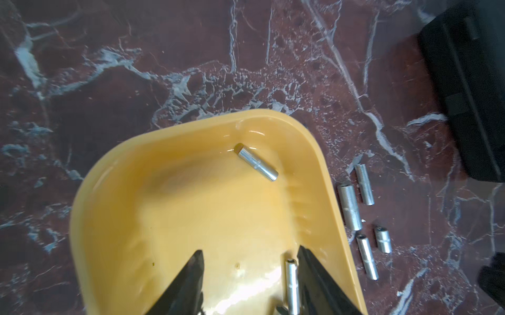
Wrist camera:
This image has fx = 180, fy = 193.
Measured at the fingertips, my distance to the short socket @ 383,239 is 0.202m.
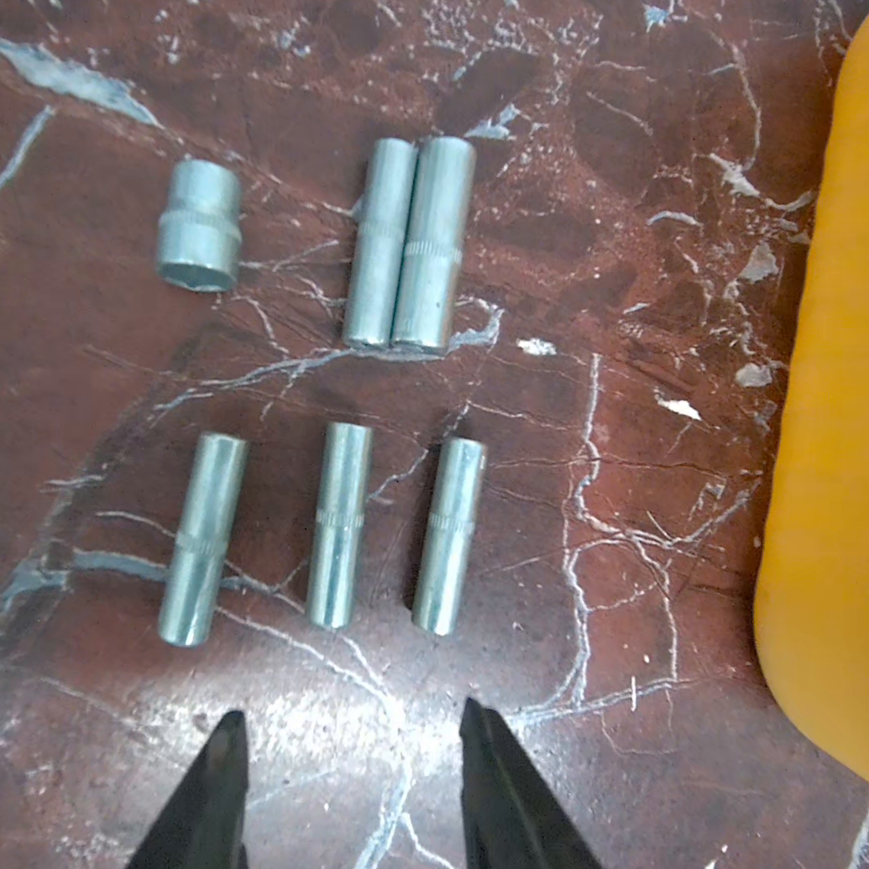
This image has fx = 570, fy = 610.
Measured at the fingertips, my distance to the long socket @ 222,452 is 0.062m.
